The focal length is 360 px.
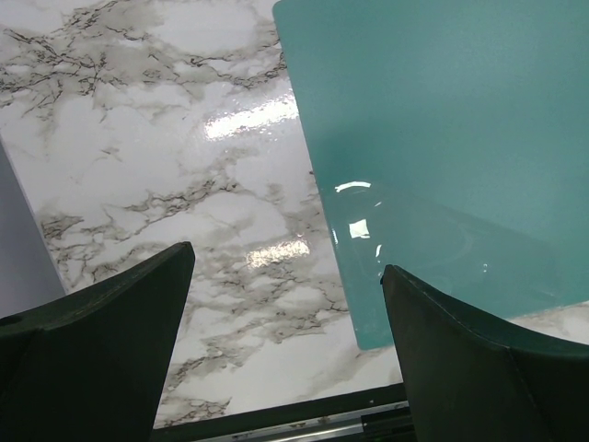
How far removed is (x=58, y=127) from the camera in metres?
0.297

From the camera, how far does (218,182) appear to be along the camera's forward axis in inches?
12.05

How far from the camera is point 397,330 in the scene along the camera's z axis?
0.420 ft

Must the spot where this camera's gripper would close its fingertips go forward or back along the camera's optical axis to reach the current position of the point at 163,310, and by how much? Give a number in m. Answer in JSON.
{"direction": "back", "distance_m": 0.026}

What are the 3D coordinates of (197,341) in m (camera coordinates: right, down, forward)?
(-0.096, 0.111, 0.345)

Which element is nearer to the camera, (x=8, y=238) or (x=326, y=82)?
(x=326, y=82)

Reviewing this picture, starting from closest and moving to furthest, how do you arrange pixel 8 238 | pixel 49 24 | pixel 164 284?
pixel 164 284 → pixel 49 24 → pixel 8 238

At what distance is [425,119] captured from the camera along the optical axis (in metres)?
0.289

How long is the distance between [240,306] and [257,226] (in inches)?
3.08

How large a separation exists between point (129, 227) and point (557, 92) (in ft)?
1.221

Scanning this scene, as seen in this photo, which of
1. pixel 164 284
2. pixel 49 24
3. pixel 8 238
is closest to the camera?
pixel 164 284

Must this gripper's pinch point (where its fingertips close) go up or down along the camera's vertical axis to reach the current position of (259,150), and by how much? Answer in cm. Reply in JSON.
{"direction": "up", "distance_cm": 8.1}

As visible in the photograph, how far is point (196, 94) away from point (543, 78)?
0.275 metres

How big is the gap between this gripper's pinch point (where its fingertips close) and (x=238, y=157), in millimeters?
174

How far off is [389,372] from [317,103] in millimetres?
259

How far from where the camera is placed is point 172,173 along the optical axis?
1.000 feet

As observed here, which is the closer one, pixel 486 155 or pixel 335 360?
pixel 486 155

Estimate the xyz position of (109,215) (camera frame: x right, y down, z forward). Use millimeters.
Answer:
(-164, -9, 315)

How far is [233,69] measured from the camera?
0.283 meters

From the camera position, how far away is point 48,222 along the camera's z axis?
31.8 cm

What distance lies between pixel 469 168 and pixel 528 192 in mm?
56

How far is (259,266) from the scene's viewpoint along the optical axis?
12.77 inches

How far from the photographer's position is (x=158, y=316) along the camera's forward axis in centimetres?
12.0

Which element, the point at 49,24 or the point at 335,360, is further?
the point at 335,360

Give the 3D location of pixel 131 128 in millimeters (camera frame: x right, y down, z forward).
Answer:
(-137, -80, 296)

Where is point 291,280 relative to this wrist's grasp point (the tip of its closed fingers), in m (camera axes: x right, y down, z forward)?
(0.001, 0.031, 0.178)

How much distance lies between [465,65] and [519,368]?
283mm
